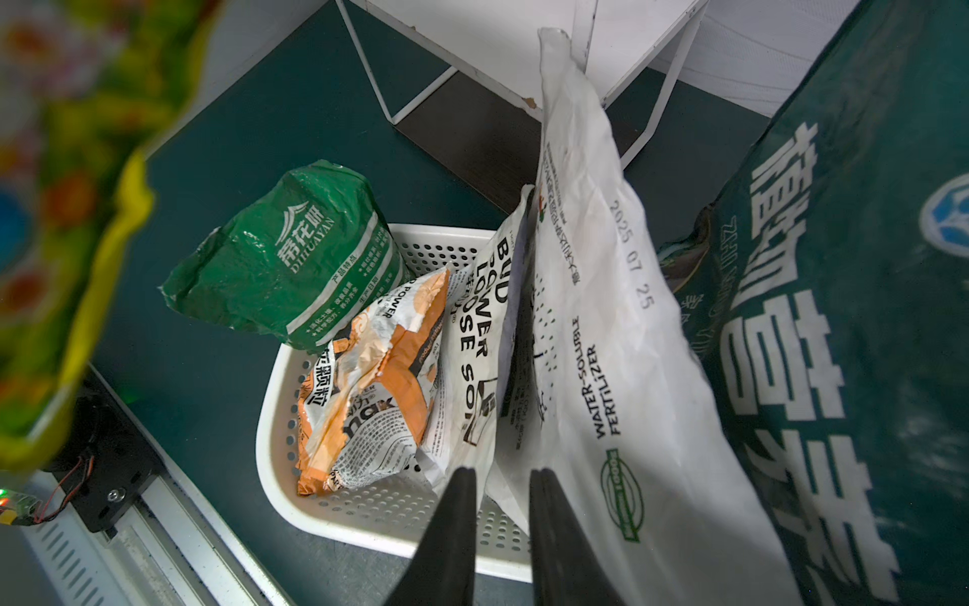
For the arm to point straight at the white bag @ [610, 417], its up/down shift in the gripper's own frame is 0.7 cm up.
For the arm to point straight at the basket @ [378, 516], its up/down shift in the gripper's own frame is 16.9 cm down.
Taken left-right from the claw, the basket is located 8.9 cm to the left.
Looking down the gripper's axis, the fingertips are behind the basket by 10.1 cm.
The left/right displacement of the white bag @ [610, 417] relative to the tool tip is 3.8 cm to the right.
